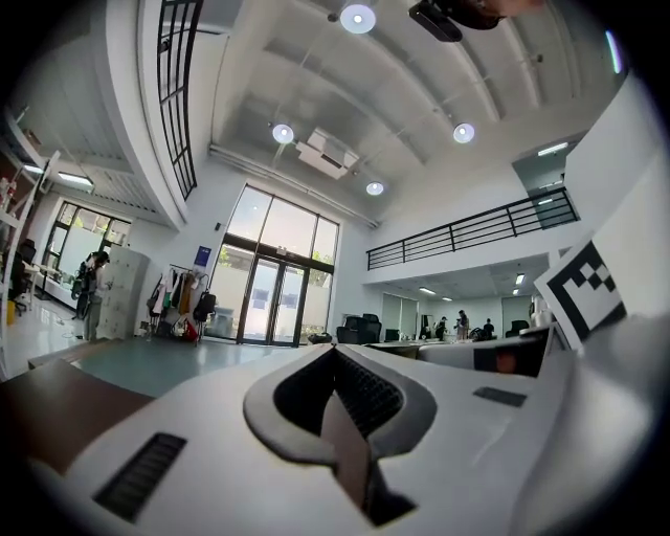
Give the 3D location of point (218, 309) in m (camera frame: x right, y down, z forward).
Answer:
(-2.720, 0.961, 3.172)

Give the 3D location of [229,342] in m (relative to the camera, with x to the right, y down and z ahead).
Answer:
(-2.481, 1.773, 3.162)

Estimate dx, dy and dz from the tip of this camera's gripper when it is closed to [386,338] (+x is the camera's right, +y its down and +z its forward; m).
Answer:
(1.969, 2.586, 5.378)

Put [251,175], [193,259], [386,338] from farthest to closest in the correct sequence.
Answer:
[386,338]
[251,175]
[193,259]

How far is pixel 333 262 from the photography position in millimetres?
5292

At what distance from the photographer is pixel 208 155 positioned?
2.990 m

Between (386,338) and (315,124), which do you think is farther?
(386,338)

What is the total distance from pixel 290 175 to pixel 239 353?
4837 mm

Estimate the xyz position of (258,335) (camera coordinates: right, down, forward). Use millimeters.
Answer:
(-1933, 1708, 3622)

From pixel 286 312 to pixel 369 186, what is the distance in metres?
4.347

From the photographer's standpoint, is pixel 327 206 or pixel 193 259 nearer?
pixel 193 259

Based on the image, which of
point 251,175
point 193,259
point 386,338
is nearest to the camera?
point 193,259

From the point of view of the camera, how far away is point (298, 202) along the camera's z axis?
4.754 meters

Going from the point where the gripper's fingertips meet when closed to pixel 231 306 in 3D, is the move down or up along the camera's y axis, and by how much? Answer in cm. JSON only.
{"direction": "down", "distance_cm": 85.5}

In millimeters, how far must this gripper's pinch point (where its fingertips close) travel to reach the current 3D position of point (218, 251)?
4082

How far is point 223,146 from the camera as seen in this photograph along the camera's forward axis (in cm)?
317.2

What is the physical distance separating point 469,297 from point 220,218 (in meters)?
9.157

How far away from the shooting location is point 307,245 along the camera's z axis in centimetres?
482.4

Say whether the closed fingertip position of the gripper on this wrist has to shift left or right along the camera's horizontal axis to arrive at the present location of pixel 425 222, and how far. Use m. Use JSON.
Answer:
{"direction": "right", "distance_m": 2.631}

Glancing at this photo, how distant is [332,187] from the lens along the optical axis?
5.117 m

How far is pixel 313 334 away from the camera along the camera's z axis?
13.724ft

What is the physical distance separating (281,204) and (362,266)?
345.3 centimetres

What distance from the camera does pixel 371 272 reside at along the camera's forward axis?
17.796 ft

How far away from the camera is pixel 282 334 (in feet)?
13.063

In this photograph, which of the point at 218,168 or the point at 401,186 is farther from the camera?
the point at 401,186

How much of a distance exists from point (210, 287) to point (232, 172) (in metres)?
3.124

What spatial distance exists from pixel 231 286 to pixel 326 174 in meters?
4.430
